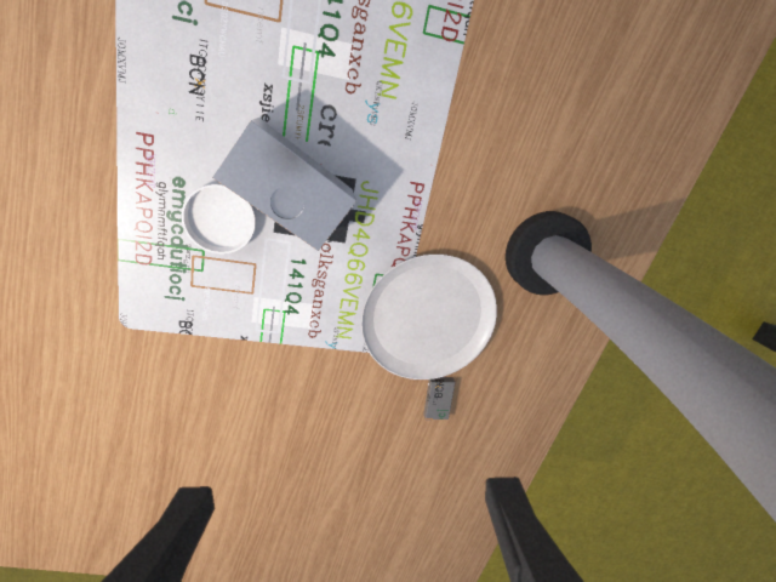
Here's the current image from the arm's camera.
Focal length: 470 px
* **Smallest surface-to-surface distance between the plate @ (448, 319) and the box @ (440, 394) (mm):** 5
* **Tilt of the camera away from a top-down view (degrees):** 24
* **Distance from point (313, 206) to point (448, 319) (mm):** 209
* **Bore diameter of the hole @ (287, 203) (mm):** 28
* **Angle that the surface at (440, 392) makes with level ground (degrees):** 0
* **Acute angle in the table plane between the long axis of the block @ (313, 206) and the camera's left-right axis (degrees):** 39
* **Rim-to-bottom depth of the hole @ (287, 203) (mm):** 4
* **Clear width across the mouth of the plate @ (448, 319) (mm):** 149
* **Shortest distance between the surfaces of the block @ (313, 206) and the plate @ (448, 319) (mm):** 77
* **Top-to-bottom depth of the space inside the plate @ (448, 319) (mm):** 9
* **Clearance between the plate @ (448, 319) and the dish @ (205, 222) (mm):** 130
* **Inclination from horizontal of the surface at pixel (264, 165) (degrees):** 0
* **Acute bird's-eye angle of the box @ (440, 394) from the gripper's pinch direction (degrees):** 83
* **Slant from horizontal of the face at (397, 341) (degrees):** 0
